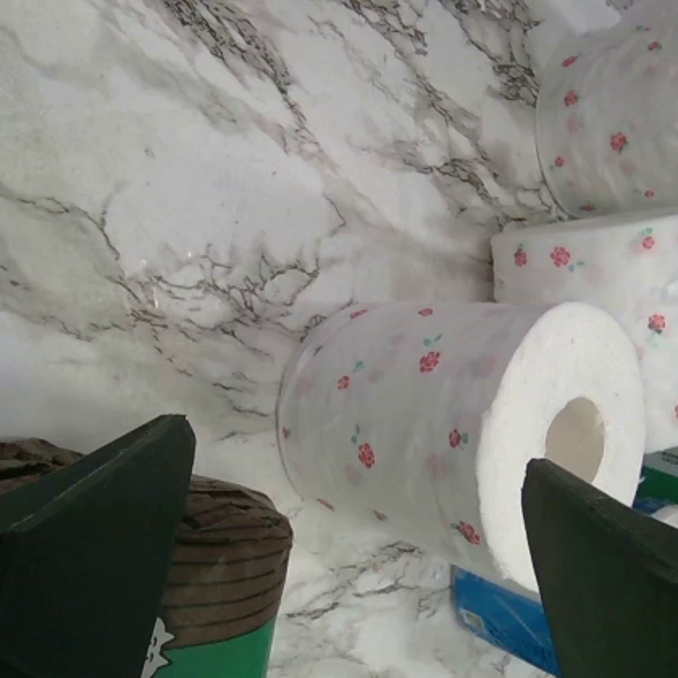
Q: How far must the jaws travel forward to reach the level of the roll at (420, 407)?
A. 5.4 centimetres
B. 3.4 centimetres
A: A
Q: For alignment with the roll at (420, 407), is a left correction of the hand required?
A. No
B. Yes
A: A
